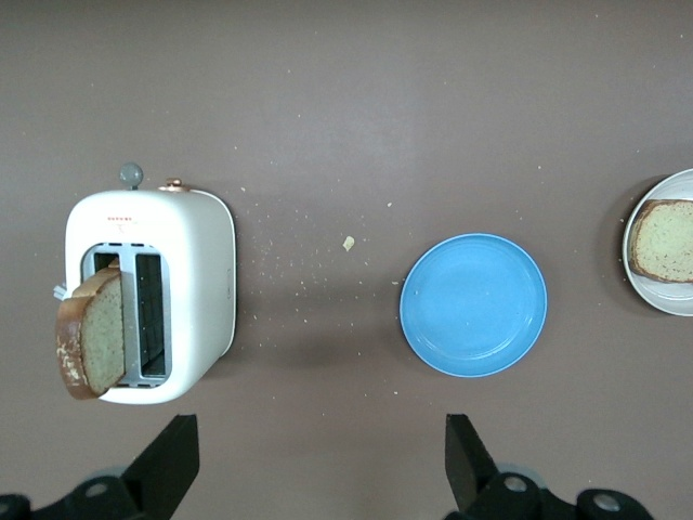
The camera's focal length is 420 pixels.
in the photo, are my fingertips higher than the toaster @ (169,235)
No.
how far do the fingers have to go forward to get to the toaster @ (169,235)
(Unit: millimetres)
It's 251 millimetres.
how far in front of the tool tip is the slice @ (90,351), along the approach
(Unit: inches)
Estimated 7.7 inches.
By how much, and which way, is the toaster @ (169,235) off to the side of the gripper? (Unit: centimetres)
16.7 centimetres to the left, more or less.
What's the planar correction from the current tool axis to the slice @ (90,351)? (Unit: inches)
It's 8.5 inches to the left and 1.2 inches down in the gripper's frame.
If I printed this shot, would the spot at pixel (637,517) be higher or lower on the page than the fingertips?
The spot at pixel (637,517) is lower in the shot.
